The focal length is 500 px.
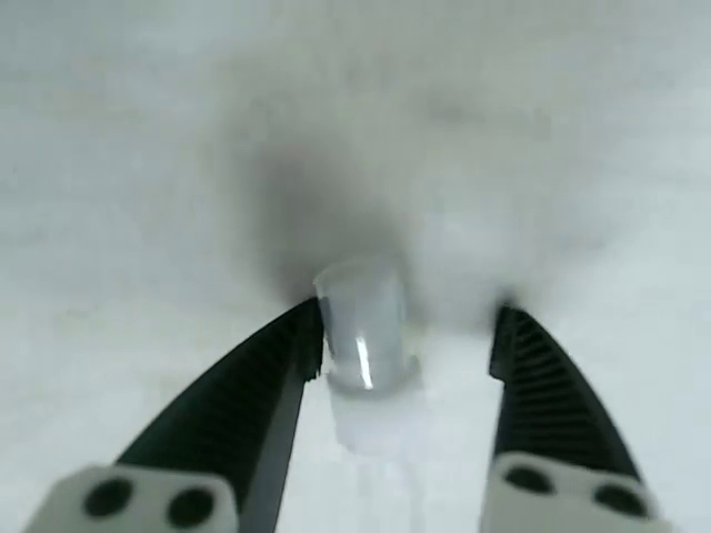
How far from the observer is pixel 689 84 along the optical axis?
3.84 inches

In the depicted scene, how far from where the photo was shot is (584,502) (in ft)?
0.240

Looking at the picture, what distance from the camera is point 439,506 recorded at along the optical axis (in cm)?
16.0

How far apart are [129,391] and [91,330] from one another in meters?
0.020

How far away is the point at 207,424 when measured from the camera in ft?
0.299

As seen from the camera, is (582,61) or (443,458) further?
(443,458)

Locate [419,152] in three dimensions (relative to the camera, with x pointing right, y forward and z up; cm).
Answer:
(1.4, 10.4, 2.2)

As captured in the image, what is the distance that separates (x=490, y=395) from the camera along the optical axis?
0.448 ft

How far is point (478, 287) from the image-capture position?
11.9 centimetres

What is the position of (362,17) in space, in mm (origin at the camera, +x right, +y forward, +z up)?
(2, 93, 44)

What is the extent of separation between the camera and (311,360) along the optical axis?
0.122 m

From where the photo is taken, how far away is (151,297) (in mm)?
121

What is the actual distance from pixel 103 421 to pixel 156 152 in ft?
0.264

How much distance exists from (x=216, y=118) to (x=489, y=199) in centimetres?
5.9

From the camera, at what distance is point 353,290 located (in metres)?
0.117

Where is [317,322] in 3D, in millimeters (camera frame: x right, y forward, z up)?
(-8, 123, -16)

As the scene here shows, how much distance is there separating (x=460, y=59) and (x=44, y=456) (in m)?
0.156

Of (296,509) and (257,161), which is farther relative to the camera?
(296,509)

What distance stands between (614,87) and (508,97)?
2.0 cm

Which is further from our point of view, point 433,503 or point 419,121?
point 433,503

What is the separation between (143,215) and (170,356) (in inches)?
1.53
